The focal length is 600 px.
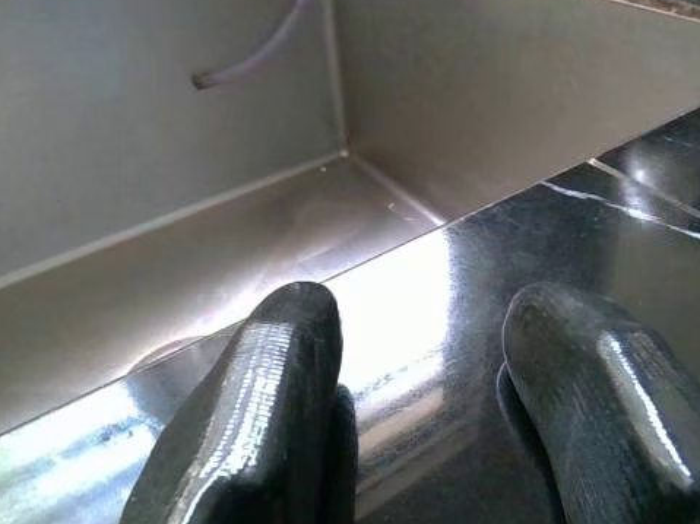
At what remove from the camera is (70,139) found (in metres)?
0.498

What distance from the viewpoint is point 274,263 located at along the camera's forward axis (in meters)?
0.528

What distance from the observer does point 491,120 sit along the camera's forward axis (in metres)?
0.419

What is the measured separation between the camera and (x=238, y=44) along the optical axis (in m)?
0.527

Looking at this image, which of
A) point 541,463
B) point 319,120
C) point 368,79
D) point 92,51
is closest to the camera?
point 541,463

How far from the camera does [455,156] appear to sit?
473 mm

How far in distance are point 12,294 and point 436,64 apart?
407 millimetres

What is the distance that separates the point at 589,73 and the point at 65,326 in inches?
17.09

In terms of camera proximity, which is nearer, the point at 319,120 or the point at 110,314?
the point at 110,314

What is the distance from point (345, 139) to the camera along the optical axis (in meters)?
0.623

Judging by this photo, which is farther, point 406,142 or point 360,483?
point 406,142

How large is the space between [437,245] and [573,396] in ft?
0.224

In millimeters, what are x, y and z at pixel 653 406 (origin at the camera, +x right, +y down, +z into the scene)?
(32, 15, 60)

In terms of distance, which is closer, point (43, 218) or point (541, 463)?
point (541, 463)

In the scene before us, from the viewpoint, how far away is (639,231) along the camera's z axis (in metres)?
0.133

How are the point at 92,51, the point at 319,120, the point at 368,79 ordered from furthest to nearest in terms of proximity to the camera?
the point at 319,120 → the point at 368,79 → the point at 92,51

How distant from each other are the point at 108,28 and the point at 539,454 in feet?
1.595

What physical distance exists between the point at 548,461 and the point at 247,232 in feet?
1.624

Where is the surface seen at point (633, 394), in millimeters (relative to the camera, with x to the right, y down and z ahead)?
(31, 15, 62)

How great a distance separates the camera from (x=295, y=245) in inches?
21.35

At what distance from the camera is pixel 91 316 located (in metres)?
0.496

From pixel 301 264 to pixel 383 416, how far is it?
42.5cm

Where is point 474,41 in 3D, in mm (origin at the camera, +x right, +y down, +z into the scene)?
(87, -154, 404)
